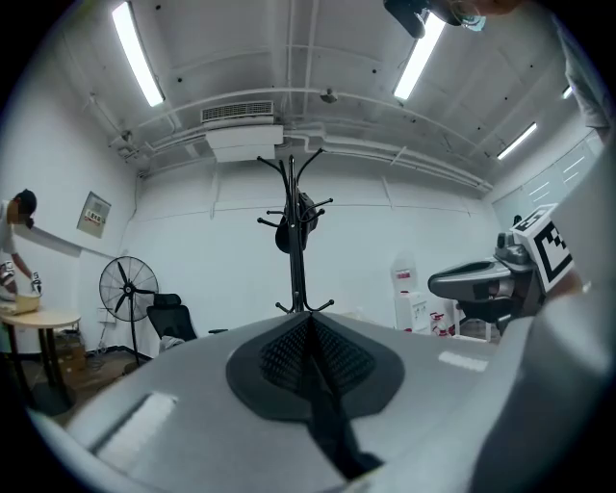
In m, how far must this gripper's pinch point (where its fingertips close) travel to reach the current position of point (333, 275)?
1.56

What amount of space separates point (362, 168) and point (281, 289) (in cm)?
219.2

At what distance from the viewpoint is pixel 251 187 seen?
1.84 meters

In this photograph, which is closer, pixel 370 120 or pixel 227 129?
pixel 227 129

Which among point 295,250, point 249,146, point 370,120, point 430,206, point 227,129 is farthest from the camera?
point 430,206

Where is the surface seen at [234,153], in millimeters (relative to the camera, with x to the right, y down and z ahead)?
(-1000, -1186, 1622)

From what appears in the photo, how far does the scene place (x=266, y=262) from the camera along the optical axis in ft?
5.19

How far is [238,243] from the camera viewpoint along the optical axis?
1604 mm

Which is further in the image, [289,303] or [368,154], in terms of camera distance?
[368,154]

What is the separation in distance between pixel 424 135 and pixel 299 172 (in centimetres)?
327.3

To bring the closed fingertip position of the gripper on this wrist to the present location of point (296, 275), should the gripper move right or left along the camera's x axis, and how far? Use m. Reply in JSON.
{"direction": "left", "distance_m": 0.052}

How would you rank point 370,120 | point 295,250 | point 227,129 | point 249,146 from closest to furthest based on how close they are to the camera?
point 295,250 < point 227,129 < point 249,146 < point 370,120

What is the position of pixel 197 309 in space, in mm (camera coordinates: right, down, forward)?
(-1264, 758, 1315)

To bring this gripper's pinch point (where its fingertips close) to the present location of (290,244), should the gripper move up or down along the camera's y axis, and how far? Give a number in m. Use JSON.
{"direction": "up", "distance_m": 0.048}

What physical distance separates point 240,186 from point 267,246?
973 mm

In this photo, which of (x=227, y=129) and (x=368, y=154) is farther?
(x=368, y=154)

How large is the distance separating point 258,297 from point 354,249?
1.25m

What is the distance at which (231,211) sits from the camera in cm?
170.9

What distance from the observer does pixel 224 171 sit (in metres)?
1.85

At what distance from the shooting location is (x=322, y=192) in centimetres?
194.3

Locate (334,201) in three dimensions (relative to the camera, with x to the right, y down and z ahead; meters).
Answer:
(0.337, -0.559, 1.918)

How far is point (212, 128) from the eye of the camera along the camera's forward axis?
1.25 meters

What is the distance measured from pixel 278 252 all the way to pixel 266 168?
126.6 cm

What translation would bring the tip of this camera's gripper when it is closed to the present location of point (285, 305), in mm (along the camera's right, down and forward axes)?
(-268, 622, 1355)

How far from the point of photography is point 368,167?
7.238ft

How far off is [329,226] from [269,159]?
1.27 m

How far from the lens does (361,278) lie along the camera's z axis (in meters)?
1.64
